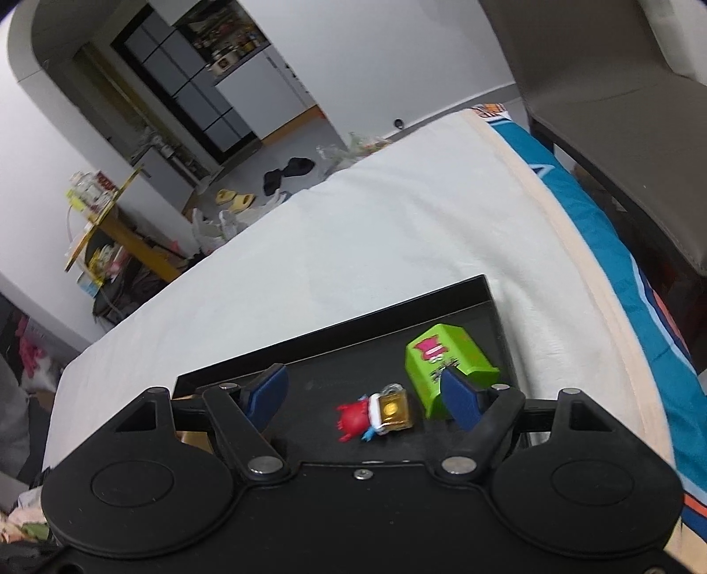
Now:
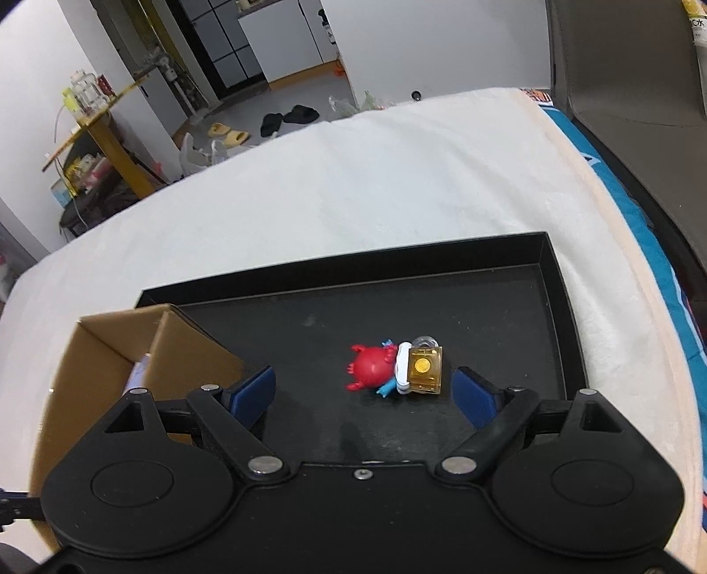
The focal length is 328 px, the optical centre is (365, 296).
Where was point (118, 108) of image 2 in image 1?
[123, 198]
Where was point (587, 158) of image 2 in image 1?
[536, 169]
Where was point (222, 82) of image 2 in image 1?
[218, 147]
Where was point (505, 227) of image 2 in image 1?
[461, 268]
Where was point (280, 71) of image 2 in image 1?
[269, 126]
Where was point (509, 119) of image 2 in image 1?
[464, 147]
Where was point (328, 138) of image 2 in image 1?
[310, 207]
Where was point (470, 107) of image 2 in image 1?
[428, 144]
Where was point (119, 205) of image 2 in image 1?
[146, 287]
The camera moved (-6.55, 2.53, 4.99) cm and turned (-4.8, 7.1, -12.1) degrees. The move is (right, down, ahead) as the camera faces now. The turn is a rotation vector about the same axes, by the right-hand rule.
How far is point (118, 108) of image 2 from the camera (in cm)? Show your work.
Match in image 1: (123, 198)
Lens distortion: too large to triangulate
Depth by eye ~ 111.4 cm
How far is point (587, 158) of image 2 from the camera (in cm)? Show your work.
Match in image 1: (536, 169)
Lens distortion: too large to triangulate
Depth by eye ~ 30.3 cm
